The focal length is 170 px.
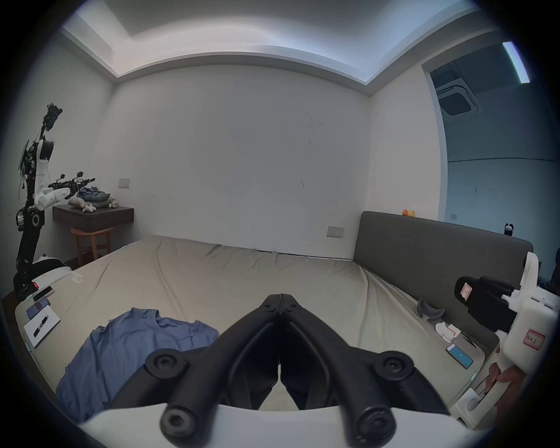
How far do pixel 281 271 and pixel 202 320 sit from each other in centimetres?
64.8

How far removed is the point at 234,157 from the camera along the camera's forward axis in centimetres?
130.4

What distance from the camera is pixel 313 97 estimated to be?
1.310 m

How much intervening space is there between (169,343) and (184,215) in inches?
46.69

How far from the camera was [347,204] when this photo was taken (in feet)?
4.923

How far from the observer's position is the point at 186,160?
1243 mm

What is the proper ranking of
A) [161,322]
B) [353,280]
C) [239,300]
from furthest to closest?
1. [353,280]
2. [239,300]
3. [161,322]

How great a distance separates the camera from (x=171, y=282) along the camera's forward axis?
2.209ft

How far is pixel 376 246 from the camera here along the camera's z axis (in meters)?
1.229

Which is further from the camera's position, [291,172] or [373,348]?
[291,172]

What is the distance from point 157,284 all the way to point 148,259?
328mm

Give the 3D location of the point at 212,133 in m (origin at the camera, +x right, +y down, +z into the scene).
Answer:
(-0.596, -0.806, 1.238)

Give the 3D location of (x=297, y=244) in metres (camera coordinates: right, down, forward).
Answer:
(0.158, 0.184, 1.492)

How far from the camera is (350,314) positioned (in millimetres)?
652

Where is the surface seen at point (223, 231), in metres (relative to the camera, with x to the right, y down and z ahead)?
(-0.494, 0.056, 1.383)

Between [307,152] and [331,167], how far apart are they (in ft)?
0.864

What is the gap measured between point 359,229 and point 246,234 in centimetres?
107.6

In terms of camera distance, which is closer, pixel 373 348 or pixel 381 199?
pixel 373 348

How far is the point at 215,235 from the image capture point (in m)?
1.378

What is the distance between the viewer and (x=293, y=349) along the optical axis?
0.244ft

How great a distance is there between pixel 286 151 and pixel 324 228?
2.551 ft

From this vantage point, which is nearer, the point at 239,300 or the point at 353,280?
the point at 239,300

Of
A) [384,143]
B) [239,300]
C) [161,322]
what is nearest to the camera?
[161,322]
